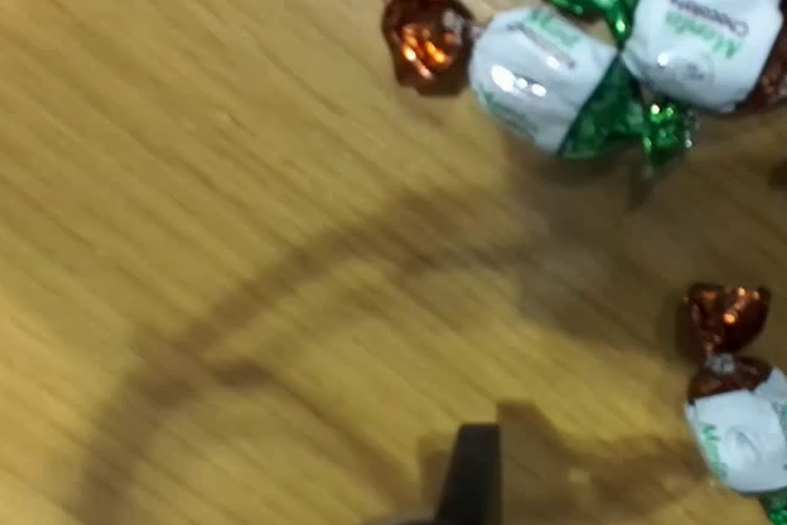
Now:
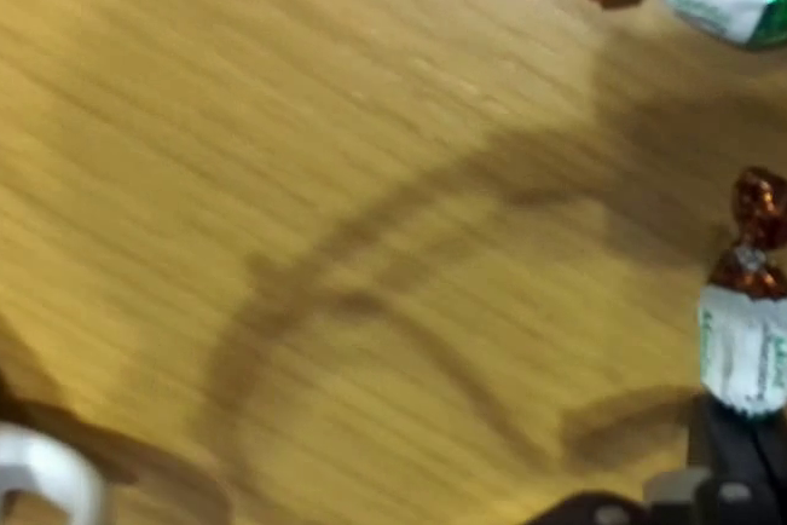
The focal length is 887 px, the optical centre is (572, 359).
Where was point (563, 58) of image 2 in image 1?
[374, 137]
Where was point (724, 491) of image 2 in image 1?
on the gripper
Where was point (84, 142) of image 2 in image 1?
out of view
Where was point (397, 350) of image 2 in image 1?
[170, 410]
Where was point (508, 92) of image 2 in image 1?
[312, 161]
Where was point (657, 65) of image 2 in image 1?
[469, 159]
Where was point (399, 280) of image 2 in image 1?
[179, 337]
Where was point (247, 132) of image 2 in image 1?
[23, 157]
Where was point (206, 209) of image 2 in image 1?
out of view
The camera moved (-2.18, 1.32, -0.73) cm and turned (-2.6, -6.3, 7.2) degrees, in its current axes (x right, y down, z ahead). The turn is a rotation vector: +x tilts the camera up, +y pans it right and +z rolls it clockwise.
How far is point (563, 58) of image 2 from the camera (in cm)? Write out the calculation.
Match in image 1: (374, 137)
Lens distortion: small
Without the rotation = (374, 137) rotated by (2.6, 6.3, -7.2) degrees = (444, 119)
Parallax in x = 444 - 563 = -119 px
Pixels from centre = 444 - 572 = -128 px
Depth = (focal length * move right - pixels from centre * move ahead) / parallax = (887 * (-2.18) - (-128) * (-0.73)) / (-119) = (-1933.66 - 93.44) / (-119) = -2027.1 / (-119) = 17.0 cm
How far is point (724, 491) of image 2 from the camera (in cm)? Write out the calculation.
Match in image 1: it moves with the camera, so can't triangulate
Depth ~ 12.7 cm
